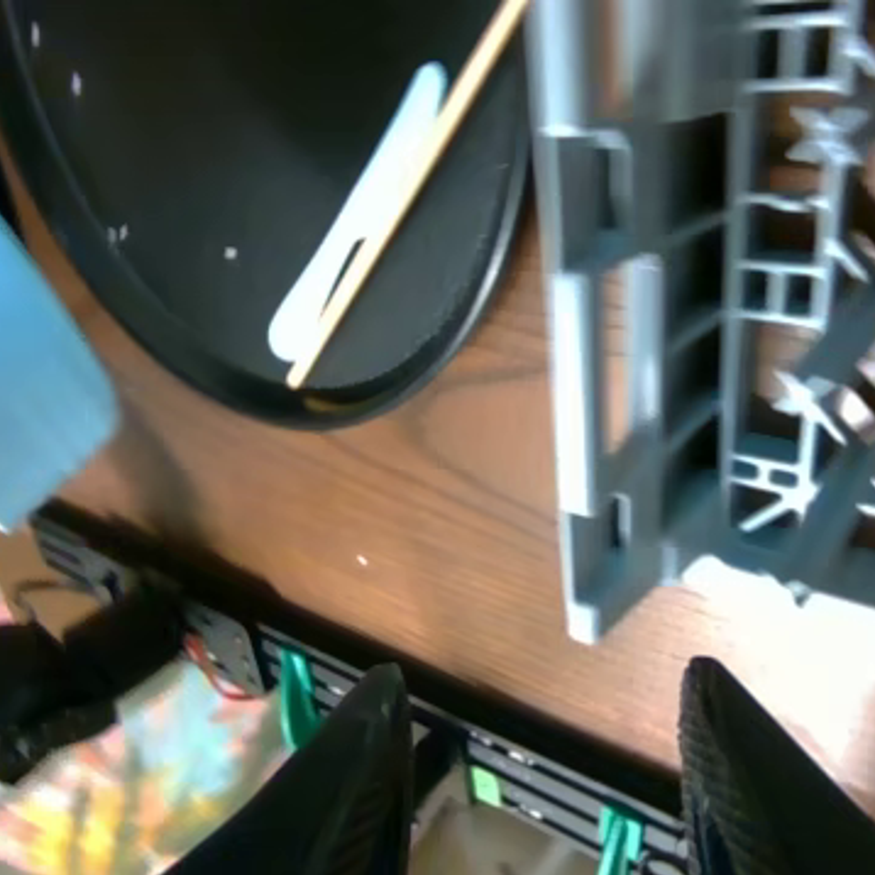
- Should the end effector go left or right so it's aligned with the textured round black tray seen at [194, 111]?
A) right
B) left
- B
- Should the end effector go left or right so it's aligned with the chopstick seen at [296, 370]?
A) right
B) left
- B
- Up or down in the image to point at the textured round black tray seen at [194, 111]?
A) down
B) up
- B
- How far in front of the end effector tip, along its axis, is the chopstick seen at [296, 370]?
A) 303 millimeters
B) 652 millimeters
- A
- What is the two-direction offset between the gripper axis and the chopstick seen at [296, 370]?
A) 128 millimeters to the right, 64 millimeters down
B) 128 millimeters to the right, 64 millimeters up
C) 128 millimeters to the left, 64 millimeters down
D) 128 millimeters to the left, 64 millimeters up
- C
